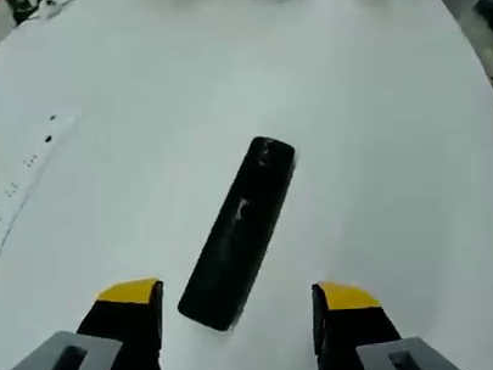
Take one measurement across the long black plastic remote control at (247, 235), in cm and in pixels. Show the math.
Physical size: about 4.1 cm
Edges: (216, 221), (267, 244)
Apparent size = sqrt((267 - 216)^2 + (244 - 221)^2) = 56 px
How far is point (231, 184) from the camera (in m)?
0.212
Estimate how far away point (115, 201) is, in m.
0.204
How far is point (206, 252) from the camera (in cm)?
17.3
